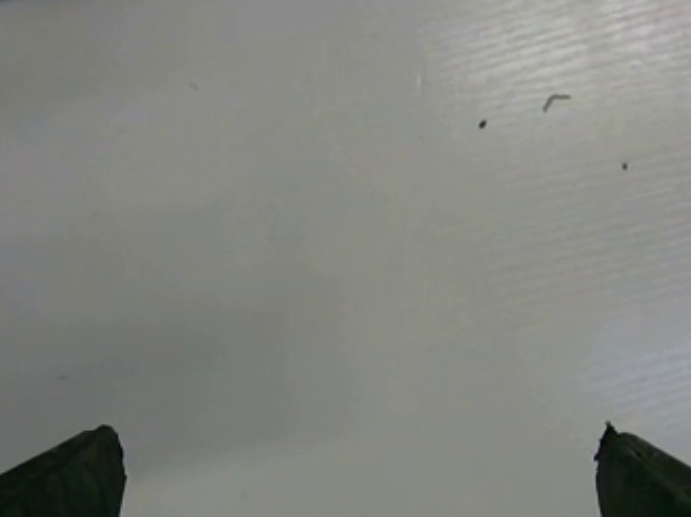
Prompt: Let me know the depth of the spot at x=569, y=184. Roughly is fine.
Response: 31cm

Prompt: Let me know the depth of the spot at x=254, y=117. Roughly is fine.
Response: 30cm

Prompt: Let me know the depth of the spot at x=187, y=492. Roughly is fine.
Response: 33cm

